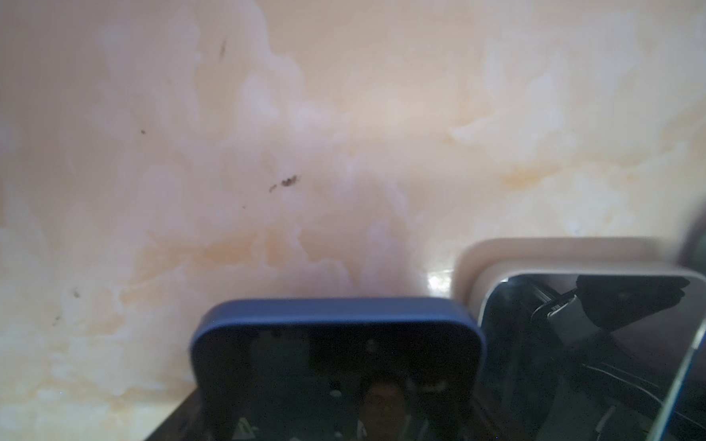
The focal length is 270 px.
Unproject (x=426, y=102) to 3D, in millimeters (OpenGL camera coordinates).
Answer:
(20, 31, -78)

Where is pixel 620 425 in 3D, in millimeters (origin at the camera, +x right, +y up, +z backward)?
(97, -70, -103)

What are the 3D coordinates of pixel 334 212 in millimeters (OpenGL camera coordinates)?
(-6, 2, -83)

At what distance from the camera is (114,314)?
0.084 m

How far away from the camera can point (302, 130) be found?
3.01 inches

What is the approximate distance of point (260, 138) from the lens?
0.249 ft

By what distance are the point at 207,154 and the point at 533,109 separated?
9.4 centimetres

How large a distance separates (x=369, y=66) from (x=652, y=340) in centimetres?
12.4

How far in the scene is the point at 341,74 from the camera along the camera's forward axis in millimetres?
74

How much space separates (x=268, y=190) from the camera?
0.079m

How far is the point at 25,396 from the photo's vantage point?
3.49 inches

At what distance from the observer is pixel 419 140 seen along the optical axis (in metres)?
0.080

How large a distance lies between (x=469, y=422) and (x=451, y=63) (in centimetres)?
9.3

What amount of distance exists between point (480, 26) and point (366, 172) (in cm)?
4.6

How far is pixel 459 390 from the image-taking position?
0.069 m

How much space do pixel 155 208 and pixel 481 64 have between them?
10.2 centimetres

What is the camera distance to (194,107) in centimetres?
7.3

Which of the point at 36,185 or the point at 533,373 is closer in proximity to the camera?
the point at 36,185

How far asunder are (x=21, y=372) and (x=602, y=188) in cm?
20.3
